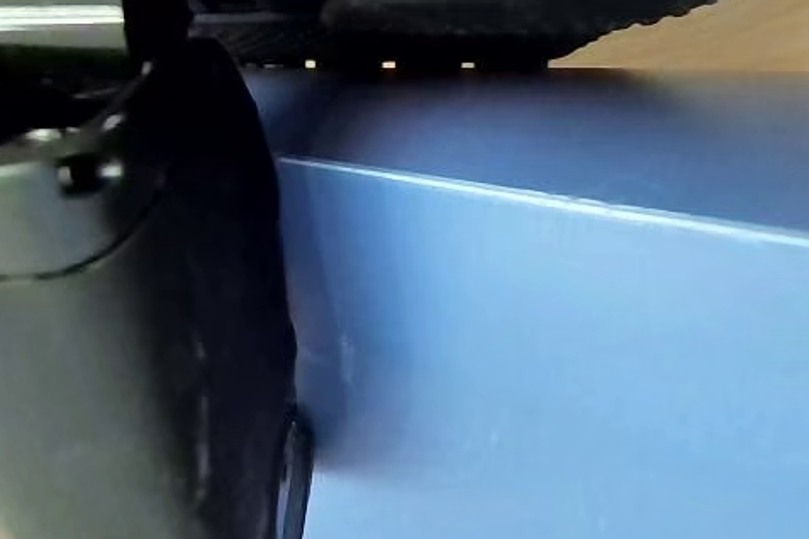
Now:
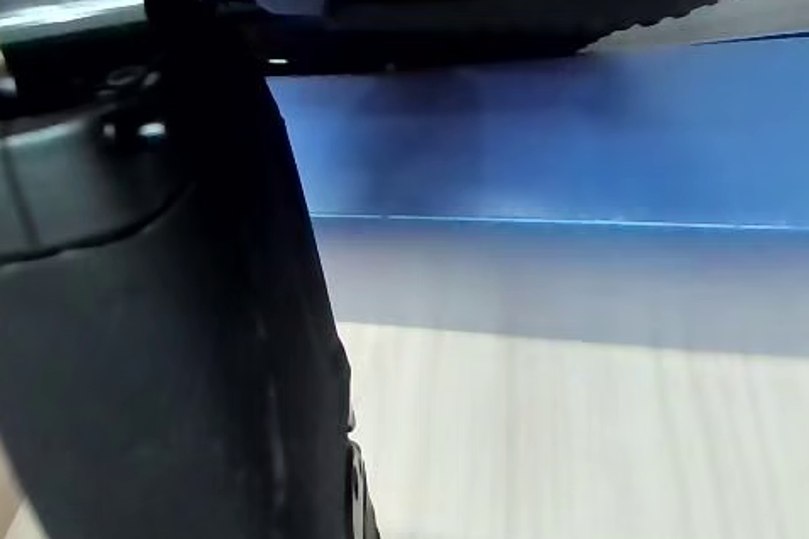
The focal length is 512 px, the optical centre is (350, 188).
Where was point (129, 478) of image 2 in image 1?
on the gripper
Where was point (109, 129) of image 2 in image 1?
on the gripper
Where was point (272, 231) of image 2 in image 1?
on the gripper
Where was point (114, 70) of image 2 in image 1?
on the gripper
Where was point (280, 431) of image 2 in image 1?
on the gripper
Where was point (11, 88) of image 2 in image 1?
on the gripper
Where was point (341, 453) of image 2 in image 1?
on the gripper
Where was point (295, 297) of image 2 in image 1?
on the gripper
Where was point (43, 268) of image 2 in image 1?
on the gripper
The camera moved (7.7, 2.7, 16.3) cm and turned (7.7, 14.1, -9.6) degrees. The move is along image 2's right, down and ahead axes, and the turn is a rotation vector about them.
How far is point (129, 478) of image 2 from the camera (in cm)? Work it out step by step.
In image 1: it moves with the camera, so can't triangulate
Estimated depth: about 5.7 cm
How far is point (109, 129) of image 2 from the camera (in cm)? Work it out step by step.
In image 1: it moves with the camera, so can't triangulate
Estimated depth: about 4.6 cm
